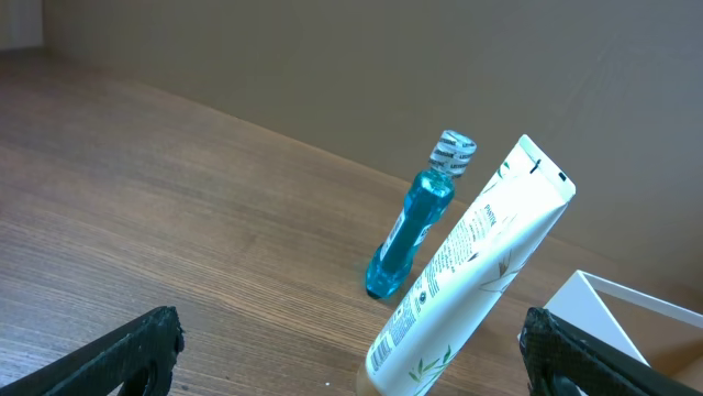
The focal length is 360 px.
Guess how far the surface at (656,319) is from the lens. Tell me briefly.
Roughly 35.8 centimetres from the viewpoint.
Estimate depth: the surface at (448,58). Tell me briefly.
It's 53.4 centimetres away.
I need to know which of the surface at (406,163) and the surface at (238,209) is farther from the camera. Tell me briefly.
The surface at (406,163) lies farther out.
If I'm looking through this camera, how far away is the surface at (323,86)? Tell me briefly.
Roughly 57.4 centimetres.
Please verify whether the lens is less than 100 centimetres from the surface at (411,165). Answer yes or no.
Yes
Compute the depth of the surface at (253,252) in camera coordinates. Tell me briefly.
It's roughly 35.6 centimetres from the lens.
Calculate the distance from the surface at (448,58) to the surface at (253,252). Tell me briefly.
approx 40.1 centimetres
